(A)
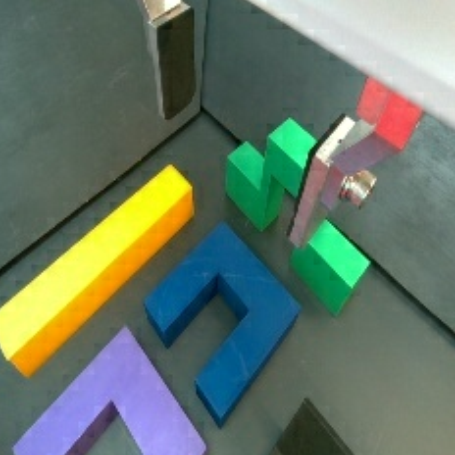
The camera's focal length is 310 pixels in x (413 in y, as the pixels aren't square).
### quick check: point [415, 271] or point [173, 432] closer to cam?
point [173, 432]

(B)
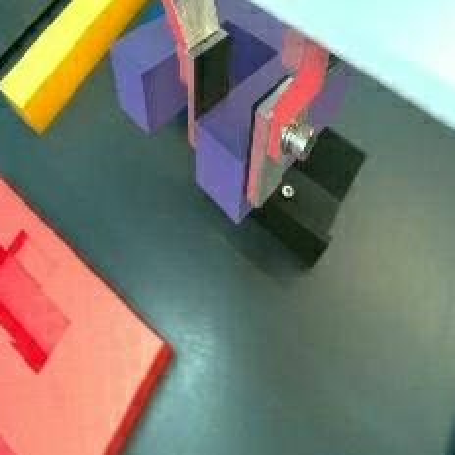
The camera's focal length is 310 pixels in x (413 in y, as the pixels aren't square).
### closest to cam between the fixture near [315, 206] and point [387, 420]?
point [387, 420]

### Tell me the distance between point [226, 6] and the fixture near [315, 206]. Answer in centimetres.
~16.2 cm

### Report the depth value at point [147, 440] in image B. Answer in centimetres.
~24.8 cm

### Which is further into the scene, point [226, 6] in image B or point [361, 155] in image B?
point [361, 155] in image B

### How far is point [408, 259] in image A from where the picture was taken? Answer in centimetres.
~31.2 cm

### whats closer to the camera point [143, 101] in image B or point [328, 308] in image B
point [143, 101] in image B

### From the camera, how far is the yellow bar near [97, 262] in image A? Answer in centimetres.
~27.7 cm

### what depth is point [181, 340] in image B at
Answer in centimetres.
~27.1 cm

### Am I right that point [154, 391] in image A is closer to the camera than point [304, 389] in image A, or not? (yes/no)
yes

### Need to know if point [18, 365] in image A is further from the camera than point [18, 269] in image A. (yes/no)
no

